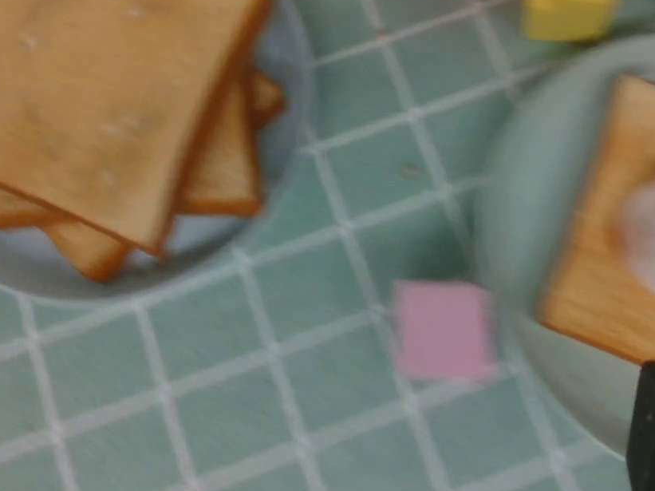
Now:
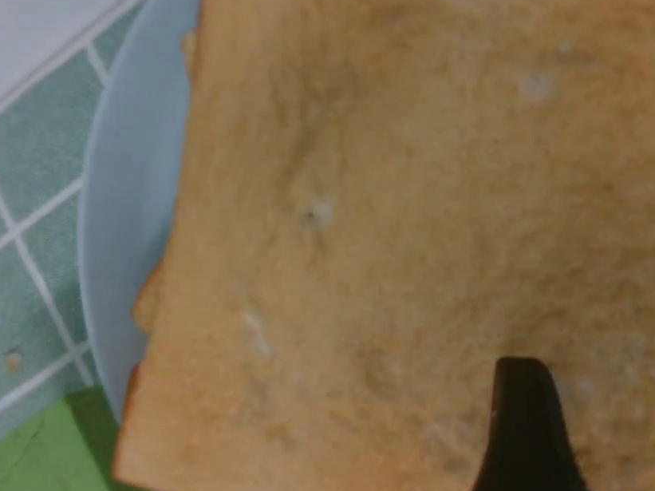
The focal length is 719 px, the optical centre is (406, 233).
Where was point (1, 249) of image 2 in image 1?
out of view
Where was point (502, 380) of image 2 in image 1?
on the gripper
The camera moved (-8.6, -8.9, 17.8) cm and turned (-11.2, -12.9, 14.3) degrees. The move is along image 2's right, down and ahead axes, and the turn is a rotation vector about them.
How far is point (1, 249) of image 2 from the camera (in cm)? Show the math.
Match in image 1: out of view, so can't triangulate
Depth ≈ 22.3 cm
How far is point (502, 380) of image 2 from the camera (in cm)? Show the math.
Match in image 1: it moves with the camera, so can't triangulate
Depth ≈ 10.7 cm
